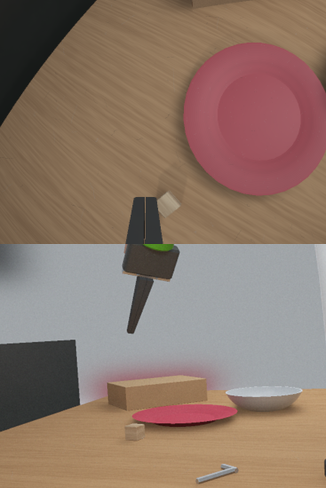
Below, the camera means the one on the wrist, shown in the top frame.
the cube near (168,204) in-plane gripper correction:
2.8 cm to the right, 12.0 cm down
the plate near (257,118) lateral side relative to the gripper:
right
remaining stroke from fingertips to the plate near (257,118):
19.0 cm
the cube near (168,204) forward separation from the jaw tips along the gripper's axis:
12.5 cm
